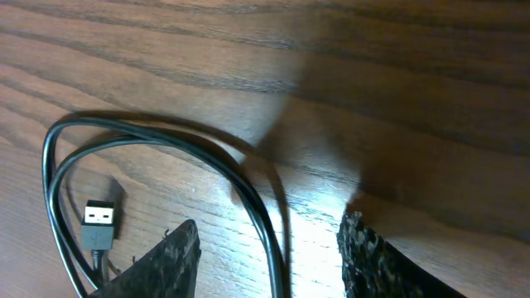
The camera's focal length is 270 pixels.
Operator: In gripper-forward terms, how far away is the plug at column 98, row 219 from the tips?
Robot: ~1.3 inches
Operator: Which direction and how far sideways to align the fingertips with the plug at column 98, row 219?
Robot: left 3.2 inches
